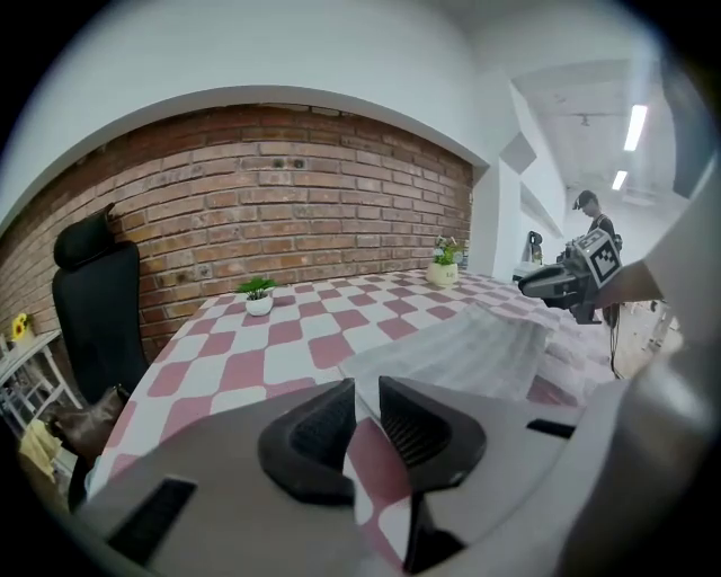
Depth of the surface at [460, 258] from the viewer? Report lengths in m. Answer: ~0.50 m
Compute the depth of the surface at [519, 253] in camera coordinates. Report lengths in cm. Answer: ~156 cm
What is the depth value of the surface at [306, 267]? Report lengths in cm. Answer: ~63 cm
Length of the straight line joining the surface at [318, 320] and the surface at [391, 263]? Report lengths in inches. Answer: ~21 in
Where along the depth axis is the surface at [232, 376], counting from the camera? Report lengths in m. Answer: ~0.19 m
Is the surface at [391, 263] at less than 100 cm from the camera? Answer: yes
